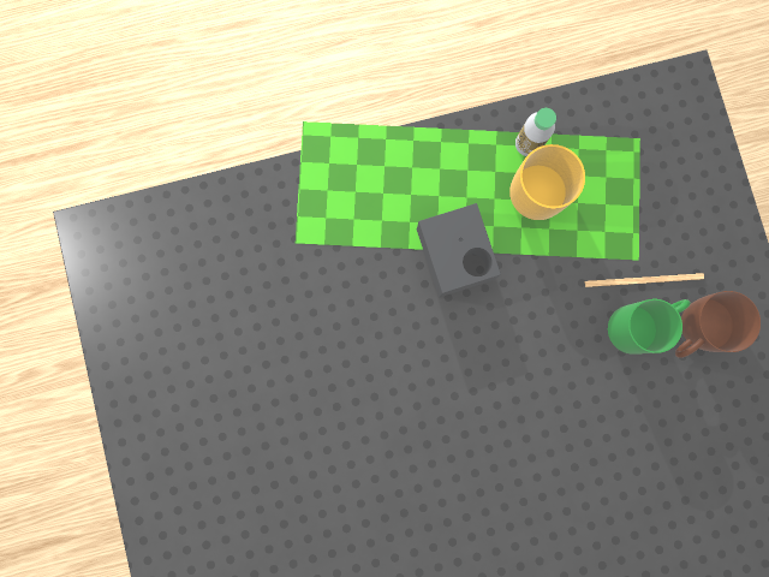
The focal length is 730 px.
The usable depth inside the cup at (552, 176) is 0.10 metres.
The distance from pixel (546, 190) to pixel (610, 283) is 0.18 metres.
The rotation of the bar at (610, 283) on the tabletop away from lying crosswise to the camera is 4°.
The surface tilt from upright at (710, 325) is 90°.
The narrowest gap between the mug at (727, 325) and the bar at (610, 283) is 0.03 metres.
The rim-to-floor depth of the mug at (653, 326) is 0.10 metres.
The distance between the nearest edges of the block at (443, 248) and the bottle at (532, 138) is 0.13 metres.
